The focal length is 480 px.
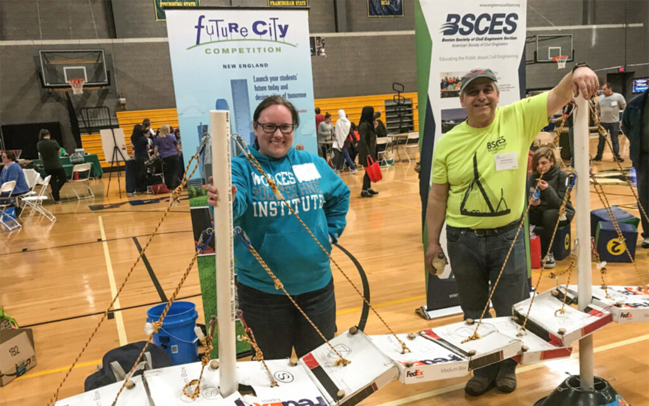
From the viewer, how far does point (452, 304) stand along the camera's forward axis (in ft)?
12.3

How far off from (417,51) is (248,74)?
1203mm

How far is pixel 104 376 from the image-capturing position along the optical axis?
8.18 ft

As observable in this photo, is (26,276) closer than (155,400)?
No

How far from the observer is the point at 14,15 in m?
14.5

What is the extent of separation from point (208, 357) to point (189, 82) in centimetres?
203

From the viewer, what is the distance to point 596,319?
1.82 metres

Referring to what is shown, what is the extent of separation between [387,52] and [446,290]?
52.4 feet

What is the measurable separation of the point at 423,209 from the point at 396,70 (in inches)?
619

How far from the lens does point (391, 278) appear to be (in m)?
4.64

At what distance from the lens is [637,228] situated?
4.87 m

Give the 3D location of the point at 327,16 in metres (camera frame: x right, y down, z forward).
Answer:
(0.13, -6.75, 17.53)

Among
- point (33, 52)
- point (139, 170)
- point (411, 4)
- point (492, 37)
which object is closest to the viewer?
point (492, 37)

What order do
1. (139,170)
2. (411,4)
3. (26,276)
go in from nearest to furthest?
(26,276), (139,170), (411,4)

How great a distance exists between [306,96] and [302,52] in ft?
0.94

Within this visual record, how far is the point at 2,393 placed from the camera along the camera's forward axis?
3.06m

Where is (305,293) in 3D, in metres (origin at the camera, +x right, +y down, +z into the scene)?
(-0.08, 0.38, 2.02)

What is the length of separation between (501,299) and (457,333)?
2.14 feet

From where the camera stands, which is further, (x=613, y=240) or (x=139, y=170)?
(x=139, y=170)

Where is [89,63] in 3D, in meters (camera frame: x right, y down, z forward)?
(-7.36, -4.38, 15.20)

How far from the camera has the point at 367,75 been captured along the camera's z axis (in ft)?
60.0

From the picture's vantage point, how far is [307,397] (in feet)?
4.45

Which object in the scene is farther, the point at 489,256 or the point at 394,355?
the point at 489,256
